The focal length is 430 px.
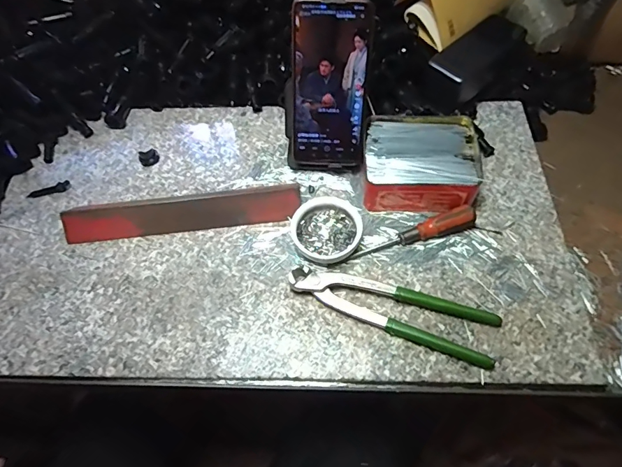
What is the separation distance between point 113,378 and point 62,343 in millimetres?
69

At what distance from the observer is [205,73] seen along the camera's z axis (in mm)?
567

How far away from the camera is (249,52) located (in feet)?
1.86

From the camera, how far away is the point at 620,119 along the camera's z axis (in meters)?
0.57

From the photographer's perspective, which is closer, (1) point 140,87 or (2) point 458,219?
(2) point 458,219

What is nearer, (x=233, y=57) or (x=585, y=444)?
(x=233, y=57)

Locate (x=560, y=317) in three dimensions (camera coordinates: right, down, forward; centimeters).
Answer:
(23.8, 8.0, 40.7)

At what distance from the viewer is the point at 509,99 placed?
0.56 m

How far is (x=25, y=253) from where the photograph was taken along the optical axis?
0.48 meters

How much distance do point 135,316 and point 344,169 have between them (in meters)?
0.28

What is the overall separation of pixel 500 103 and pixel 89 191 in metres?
0.53

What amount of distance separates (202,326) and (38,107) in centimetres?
38.0

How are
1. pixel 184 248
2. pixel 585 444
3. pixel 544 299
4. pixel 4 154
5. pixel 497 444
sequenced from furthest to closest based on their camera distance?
pixel 497 444 → pixel 585 444 → pixel 4 154 → pixel 184 248 → pixel 544 299

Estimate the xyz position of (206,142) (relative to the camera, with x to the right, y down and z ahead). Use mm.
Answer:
(-135, -118, 553)

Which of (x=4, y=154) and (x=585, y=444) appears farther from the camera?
(x=585, y=444)

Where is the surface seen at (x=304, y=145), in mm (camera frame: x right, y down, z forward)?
(-8, -100, 485)

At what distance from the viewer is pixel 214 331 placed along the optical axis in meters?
0.42

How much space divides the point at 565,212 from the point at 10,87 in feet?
2.32

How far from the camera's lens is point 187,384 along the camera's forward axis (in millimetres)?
397

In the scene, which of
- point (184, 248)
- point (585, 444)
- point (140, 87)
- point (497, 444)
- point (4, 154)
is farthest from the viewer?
point (497, 444)

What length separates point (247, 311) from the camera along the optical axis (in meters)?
0.43

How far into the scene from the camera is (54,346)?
1.384 ft

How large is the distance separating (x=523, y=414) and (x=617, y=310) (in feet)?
1.56
